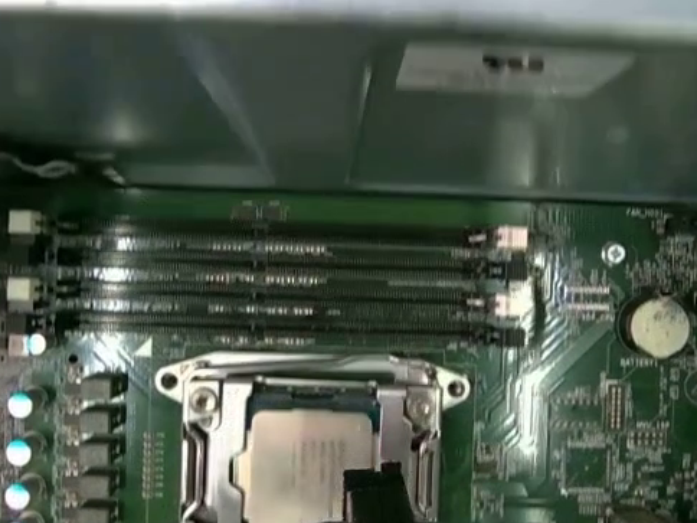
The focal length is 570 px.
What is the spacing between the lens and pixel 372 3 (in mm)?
40

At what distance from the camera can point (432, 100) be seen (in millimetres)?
94

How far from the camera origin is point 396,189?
0.184 m

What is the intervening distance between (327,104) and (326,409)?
11.1cm

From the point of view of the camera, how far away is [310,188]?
0.184m

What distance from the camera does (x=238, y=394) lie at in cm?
18.0

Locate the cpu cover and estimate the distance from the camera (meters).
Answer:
(308,382), 0.183 meters

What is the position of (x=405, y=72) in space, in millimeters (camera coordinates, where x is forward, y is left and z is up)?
(82, -8, 27)

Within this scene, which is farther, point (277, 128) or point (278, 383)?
point (278, 383)

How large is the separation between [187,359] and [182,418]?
0.019 meters

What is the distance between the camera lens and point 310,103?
97mm

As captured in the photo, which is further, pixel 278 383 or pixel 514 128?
pixel 278 383

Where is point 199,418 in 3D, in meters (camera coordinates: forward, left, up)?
(0.180, 0.047, -0.050)

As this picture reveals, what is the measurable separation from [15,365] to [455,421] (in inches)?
5.74

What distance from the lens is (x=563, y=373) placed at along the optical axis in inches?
7.52

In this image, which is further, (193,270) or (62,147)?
(193,270)

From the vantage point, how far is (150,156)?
0.153 metres

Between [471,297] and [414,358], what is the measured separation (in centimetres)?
2.7
